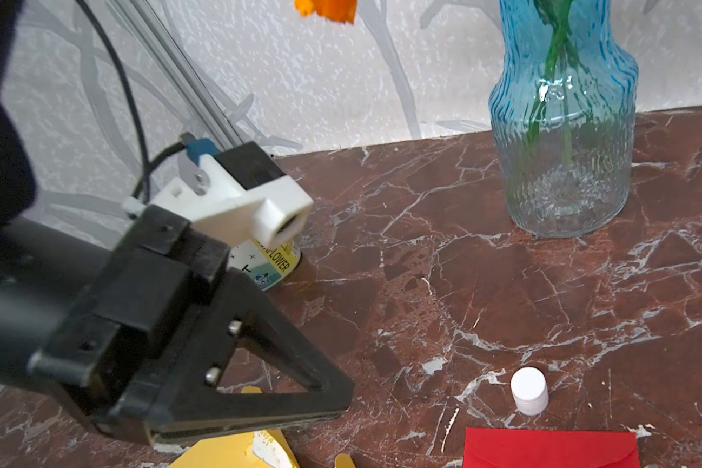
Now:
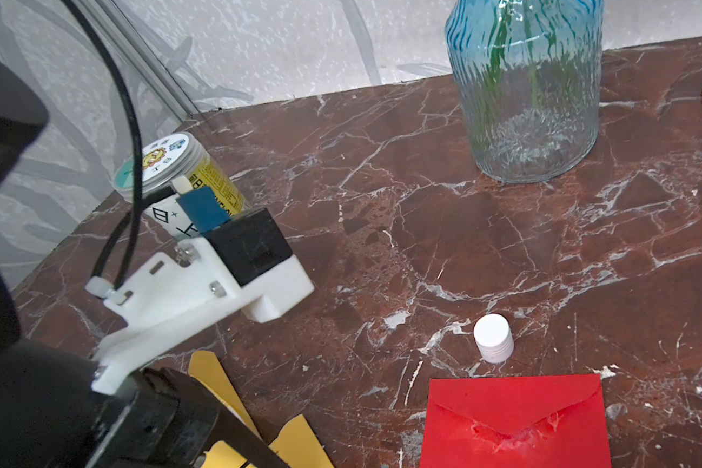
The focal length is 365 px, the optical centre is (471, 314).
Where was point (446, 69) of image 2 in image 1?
[483, 126]
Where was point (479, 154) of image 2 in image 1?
[515, 209]
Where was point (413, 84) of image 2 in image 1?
[451, 139]
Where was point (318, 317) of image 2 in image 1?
[359, 359]
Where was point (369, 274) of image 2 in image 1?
[408, 319]
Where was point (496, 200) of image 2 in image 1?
[530, 253]
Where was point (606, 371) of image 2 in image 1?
[641, 430]
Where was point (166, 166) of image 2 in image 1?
hidden
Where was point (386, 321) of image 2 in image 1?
[424, 366]
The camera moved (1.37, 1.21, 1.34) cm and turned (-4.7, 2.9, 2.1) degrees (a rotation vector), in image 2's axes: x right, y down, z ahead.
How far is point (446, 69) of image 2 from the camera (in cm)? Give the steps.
Match in image 1: (483, 126)
Lens distortion: small, but non-square pixels can throw off triangulation
Estimated depth ~ 52.7 cm
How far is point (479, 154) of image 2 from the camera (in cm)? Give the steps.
Match in image 1: (515, 209)
Lens distortion: small, but non-square pixels can throw off triangulation
Estimated depth ~ 34.2 cm
